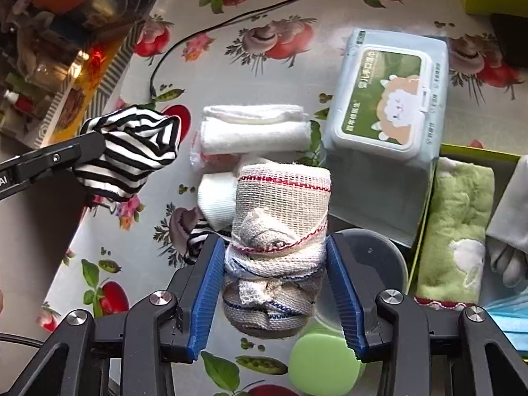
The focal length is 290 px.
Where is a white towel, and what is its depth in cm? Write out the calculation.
Location: (272, 128)
Endpoints: (200, 130), (310, 128)
Size in the image = √((310 − 200)² + (130 − 128)²) = 110 px
Real size ≈ 10.2 cm
Distance = focal length × real size / size in the image = 290 × 10.2 / 110 = 26.9 cm
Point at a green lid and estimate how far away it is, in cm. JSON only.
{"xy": [324, 368], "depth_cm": 15.4}
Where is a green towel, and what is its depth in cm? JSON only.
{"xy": [452, 251], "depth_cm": 16.6}
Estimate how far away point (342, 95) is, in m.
0.211
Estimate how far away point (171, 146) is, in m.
0.207
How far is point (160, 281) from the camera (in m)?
0.295
